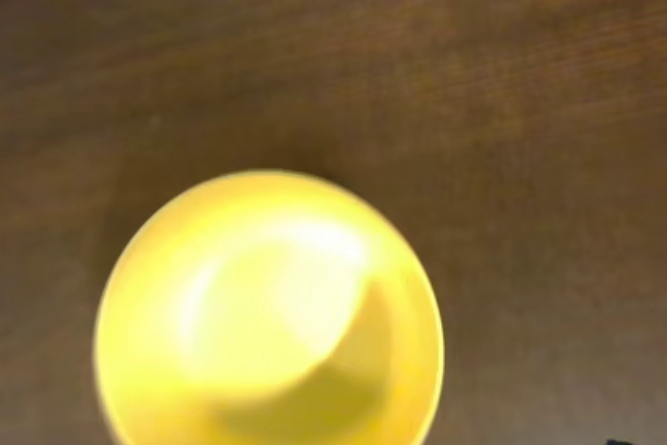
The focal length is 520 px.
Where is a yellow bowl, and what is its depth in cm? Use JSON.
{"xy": [269, 346], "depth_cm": 21.7}
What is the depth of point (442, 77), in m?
0.213
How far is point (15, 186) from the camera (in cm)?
23.8
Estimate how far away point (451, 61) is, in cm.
21.3
